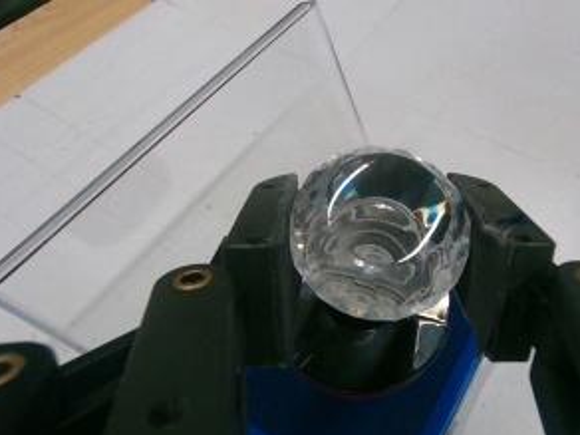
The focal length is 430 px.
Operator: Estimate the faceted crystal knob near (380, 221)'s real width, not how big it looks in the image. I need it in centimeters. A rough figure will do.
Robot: 3
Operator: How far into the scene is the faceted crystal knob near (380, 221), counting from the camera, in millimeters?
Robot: 81
